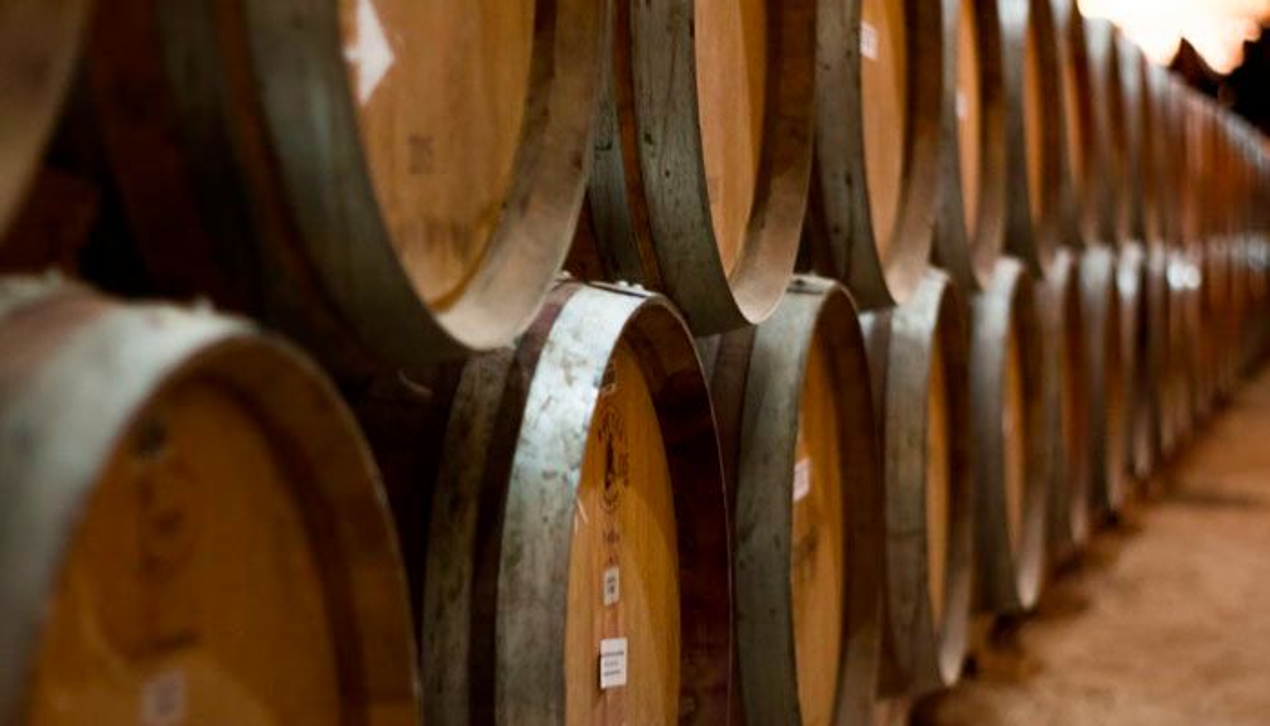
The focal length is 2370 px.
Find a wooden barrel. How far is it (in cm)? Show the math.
Location: (924, 485)
Edge pixels: (924, 278), (928, 692)
Apparent size = √((928 − 924)² + (692 − 278)²) = 414 px
Actual size ≈ 58.0 cm
Distance = focal length × actual size / apparent size = 2370 × 58.0 / 414 = 332.0 cm
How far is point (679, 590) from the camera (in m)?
2.569
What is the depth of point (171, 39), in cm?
187.9
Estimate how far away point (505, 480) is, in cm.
221.1
